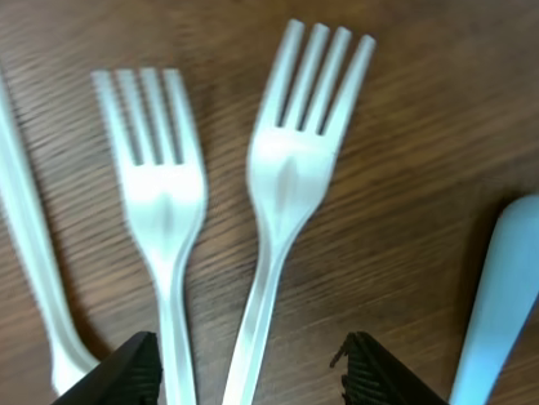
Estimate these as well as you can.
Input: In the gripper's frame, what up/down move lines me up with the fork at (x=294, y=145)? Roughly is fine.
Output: It's 3cm up.
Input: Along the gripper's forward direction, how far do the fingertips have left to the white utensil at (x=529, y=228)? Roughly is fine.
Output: Approximately 4cm.
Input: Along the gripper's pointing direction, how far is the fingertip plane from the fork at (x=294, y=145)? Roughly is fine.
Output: It's 5cm.
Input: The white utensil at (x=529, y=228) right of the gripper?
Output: yes
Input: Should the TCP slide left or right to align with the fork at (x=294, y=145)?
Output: From what I can see, right.
